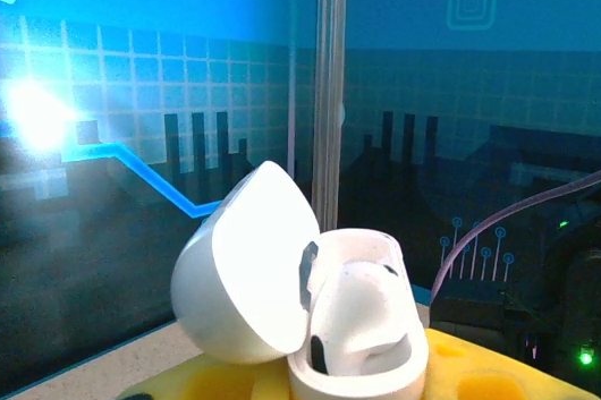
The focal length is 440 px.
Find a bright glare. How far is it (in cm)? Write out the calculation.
Location: (37, 112)
Edge pixels: (20, 133), (51, 95)
Apparent size = √((51 - 20)² + (133 - 95)²) = 49 px
True size ≈ 5.1 cm
Distance from the camera = focal length · true size / apparent size = 440 · 5.1 / 49 = 45.8 cm
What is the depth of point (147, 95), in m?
0.57
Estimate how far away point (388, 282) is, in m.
0.07
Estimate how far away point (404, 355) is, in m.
0.07
